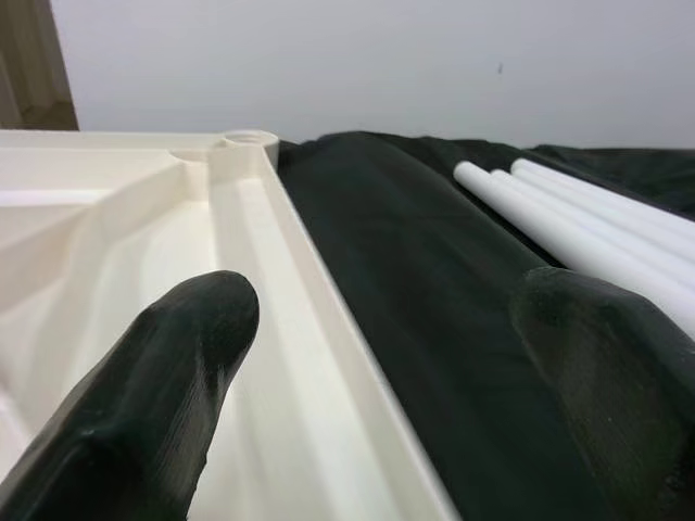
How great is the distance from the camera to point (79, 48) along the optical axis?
0.45 m

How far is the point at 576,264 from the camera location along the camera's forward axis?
329mm

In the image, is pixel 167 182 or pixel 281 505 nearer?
pixel 281 505

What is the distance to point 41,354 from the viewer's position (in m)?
0.18

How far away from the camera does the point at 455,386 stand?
201 mm

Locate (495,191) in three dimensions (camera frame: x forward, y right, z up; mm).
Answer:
(429, 139, 67)

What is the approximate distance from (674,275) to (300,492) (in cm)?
28.6

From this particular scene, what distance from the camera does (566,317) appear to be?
8.1 cm

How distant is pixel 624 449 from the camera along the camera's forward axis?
0.07m

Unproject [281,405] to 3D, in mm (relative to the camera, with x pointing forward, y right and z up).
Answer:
(191, -30, -63)

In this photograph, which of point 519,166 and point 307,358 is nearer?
point 307,358

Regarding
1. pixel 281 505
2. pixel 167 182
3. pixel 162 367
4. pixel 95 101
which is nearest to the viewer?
pixel 162 367

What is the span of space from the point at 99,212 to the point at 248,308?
0.749 ft

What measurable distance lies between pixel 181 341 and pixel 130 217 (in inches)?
10.01

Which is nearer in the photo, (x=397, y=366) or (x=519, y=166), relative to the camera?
(x=397, y=366)

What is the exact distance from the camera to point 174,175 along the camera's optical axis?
1.142 feet

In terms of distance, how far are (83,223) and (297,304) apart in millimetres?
136

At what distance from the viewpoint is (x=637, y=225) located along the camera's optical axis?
0.38m

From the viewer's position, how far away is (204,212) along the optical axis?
1.046 ft

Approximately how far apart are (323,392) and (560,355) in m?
0.13

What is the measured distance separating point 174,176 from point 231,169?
5.2 cm

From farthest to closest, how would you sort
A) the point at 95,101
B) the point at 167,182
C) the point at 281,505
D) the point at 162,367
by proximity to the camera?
the point at 95,101 > the point at 167,182 > the point at 281,505 > the point at 162,367

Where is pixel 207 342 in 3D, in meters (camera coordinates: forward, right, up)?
(0.074, -0.024, -0.014)
